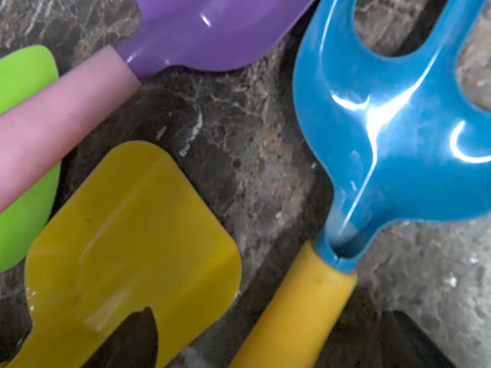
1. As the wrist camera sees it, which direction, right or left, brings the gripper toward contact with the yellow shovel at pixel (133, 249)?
Left
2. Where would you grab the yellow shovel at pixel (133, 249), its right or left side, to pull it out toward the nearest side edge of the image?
Left
